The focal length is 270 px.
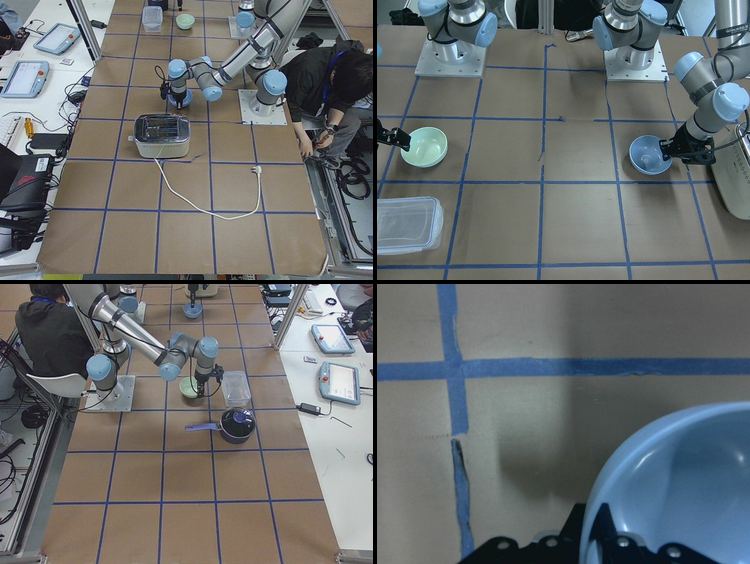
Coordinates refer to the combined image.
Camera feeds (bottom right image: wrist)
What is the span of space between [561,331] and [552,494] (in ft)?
0.34

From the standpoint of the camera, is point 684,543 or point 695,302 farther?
point 684,543

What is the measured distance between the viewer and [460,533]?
0.18 metres

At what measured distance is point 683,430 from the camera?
0.547ft

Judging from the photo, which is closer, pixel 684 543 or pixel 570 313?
pixel 570 313

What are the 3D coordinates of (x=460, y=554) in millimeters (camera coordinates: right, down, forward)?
(-72, 89, 185)

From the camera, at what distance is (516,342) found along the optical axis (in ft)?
0.51

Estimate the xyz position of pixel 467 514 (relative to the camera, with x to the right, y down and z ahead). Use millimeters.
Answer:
(-64, 59, 179)

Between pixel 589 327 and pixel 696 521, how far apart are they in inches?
5.67

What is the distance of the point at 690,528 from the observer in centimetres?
18.1

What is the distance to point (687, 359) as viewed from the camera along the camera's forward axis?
0.16m

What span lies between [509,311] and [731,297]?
12.8 centimetres

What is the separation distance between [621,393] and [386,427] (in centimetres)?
14.5

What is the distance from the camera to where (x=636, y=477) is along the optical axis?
0.578 feet

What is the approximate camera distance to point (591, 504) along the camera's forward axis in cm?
13.9

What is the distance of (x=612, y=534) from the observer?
0.12m

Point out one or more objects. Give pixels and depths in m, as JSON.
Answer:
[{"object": "blue bowl", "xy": [680, 476], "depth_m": 0.180}]
